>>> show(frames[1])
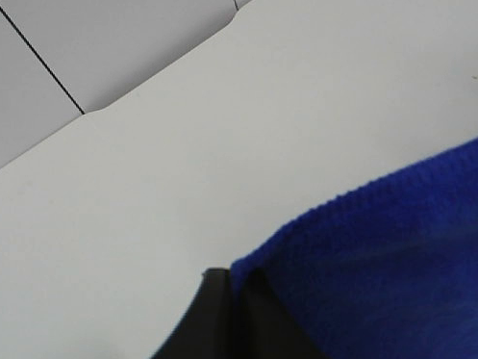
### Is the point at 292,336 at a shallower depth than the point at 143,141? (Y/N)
Y

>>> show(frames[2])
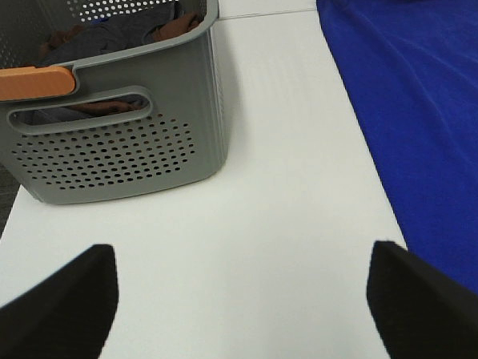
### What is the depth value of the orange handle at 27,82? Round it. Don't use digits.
thirty centimetres

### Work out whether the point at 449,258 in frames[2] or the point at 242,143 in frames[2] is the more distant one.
the point at 242,143 in frames[2]

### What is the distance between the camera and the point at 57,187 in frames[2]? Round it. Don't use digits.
forty-two centimetres

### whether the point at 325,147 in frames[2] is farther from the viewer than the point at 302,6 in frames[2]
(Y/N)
N

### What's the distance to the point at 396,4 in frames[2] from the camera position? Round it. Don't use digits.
sixty-six centimetres

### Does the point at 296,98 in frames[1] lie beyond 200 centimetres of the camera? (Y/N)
N

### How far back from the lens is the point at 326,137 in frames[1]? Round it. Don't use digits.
seventy-four centimetres

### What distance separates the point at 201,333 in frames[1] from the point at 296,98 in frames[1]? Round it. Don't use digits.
seventy-five centimetres

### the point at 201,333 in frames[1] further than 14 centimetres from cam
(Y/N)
N

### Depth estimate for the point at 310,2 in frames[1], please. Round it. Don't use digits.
ninety-five centimetres

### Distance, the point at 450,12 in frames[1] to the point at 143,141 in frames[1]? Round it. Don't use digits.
fifty-eight centimetres

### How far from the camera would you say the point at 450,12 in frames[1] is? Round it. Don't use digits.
eighty-two centimetres

